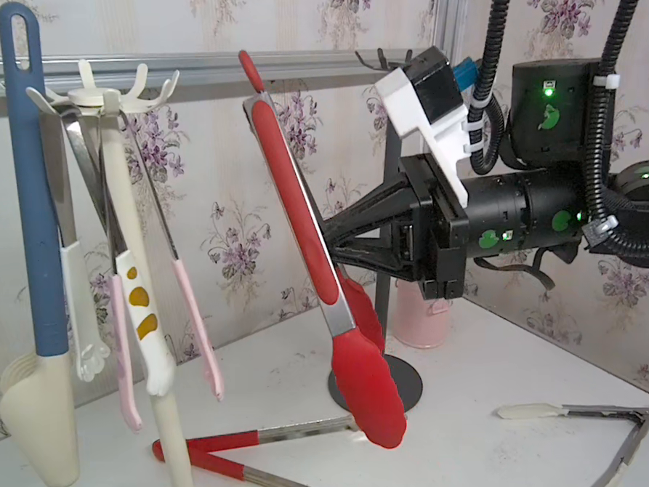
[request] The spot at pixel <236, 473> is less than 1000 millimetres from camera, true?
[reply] Yes
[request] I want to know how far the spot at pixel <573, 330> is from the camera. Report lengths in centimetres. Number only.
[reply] 85.6
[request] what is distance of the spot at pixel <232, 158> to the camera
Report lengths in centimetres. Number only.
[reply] 76.8
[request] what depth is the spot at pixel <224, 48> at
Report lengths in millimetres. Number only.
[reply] 716
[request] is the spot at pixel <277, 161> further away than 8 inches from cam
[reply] Yes
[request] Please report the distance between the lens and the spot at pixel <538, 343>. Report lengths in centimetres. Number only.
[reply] 79.1
